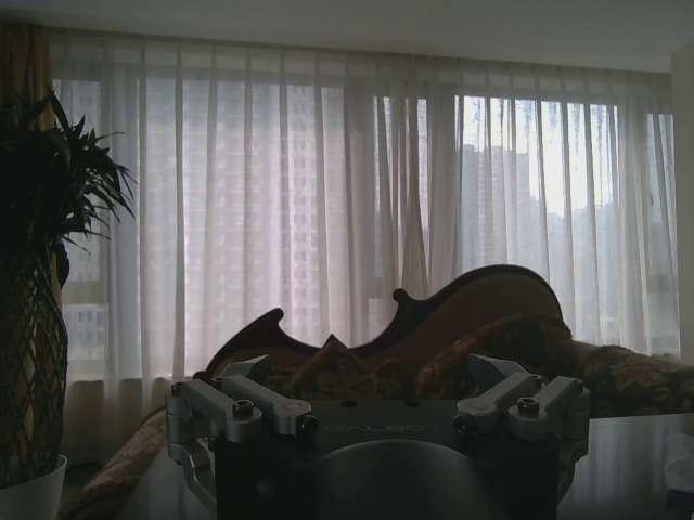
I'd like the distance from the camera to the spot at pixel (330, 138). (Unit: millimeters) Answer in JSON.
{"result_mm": 2500}

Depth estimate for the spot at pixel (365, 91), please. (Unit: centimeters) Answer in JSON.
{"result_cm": 254.5}

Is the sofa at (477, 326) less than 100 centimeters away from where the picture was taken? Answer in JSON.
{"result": false}

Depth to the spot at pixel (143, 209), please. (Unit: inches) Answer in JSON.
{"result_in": 91.6}

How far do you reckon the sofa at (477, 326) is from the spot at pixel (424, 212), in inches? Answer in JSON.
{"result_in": 37.0}

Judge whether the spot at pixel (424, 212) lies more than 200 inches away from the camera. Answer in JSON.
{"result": false}

